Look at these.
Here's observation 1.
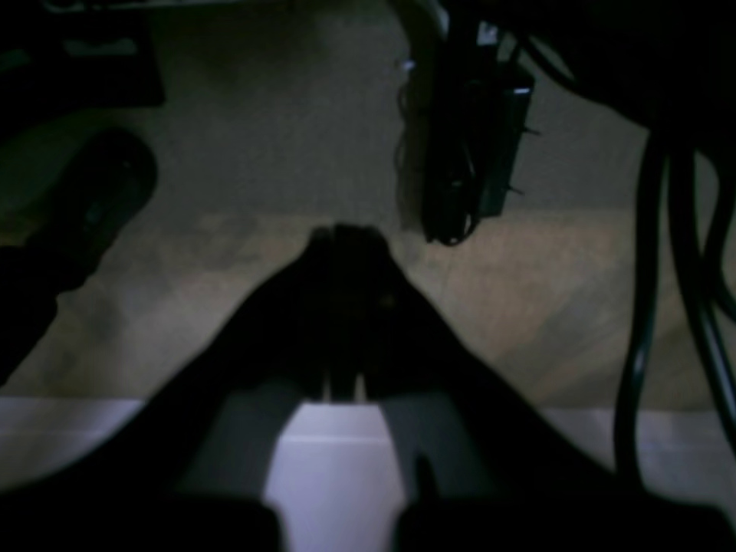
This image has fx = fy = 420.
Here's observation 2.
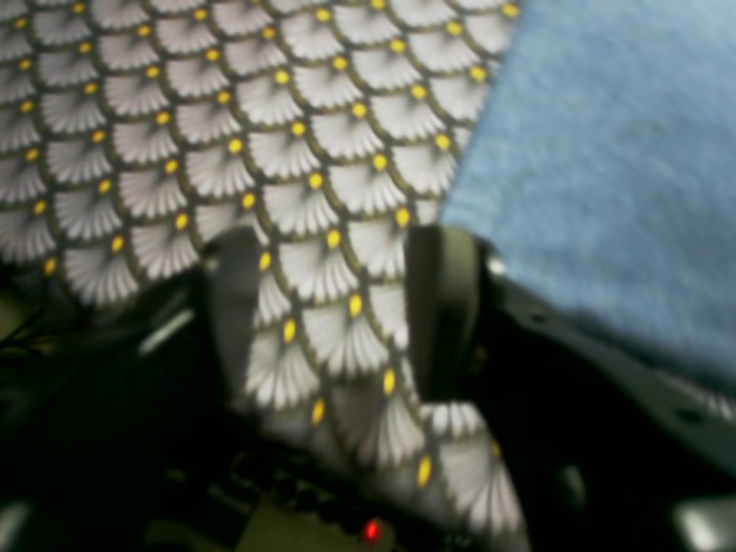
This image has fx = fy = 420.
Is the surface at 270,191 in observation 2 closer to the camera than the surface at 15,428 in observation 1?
yes

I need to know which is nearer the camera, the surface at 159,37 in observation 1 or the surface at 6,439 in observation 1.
surface at 159,37 in observation 1

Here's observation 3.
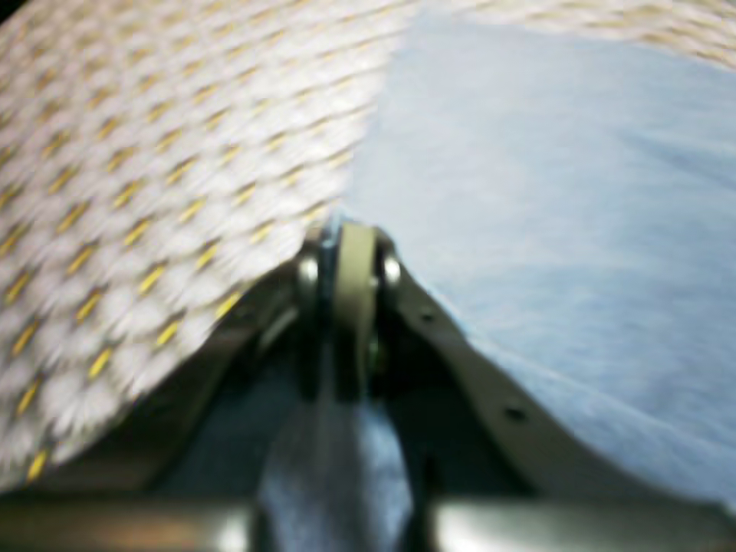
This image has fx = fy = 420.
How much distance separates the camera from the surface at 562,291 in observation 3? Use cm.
20.1

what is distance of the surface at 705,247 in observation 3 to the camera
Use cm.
21.9

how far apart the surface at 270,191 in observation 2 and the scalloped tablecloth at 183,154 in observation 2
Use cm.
4.3

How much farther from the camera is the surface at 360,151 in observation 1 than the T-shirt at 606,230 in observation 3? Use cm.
44.7

